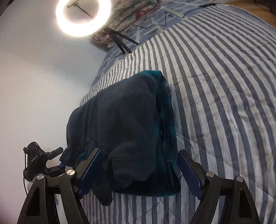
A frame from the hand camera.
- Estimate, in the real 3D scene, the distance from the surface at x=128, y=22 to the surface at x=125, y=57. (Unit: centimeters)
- approx. 58 centimeters
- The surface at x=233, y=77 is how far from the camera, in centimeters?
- approx. 14 centimeters
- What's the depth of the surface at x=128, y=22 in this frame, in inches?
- approx. 31 inches
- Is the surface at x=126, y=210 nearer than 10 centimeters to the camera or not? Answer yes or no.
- no
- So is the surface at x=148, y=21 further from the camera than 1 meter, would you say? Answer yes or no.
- no
